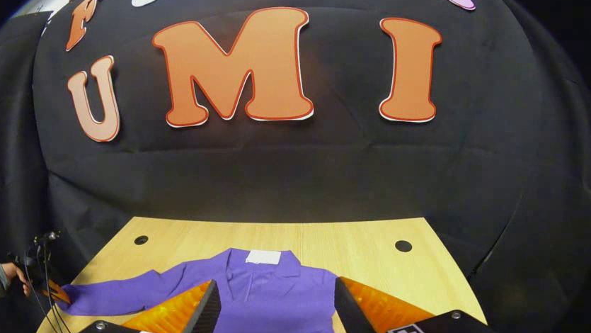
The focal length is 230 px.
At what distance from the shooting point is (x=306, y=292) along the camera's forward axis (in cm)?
43.0

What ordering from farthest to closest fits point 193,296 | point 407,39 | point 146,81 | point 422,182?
point 422,182 > point 146,81 > point 407,39 > point 193,296

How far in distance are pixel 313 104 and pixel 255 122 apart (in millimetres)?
134

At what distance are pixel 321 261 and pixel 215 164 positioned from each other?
0.400 metres

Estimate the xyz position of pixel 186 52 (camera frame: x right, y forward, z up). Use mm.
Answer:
(-222, 393, 288)

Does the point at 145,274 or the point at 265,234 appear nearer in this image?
the point at 145,274

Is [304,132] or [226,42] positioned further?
[304,132]

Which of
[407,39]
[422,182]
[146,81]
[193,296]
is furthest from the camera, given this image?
[422,182]

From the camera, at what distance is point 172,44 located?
38.0cm

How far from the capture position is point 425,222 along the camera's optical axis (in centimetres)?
69.9

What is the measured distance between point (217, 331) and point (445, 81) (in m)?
0.789

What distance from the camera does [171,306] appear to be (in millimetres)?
90

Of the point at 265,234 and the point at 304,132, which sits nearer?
the point at 304,132

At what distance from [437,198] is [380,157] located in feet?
0.981

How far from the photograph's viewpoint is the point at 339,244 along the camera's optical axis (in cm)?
61.3

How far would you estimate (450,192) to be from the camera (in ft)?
2.033

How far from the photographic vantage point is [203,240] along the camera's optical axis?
2.008ft

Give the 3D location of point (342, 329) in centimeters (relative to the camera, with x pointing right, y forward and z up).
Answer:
(10.5, 32.9, -35.1)

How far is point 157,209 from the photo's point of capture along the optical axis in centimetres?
66.4

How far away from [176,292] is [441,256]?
28.52 inches

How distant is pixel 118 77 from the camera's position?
40.5 centimetres

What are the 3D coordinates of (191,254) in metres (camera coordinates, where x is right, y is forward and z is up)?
(-0.289, 0.545, -0.276)

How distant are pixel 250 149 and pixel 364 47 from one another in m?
0.375
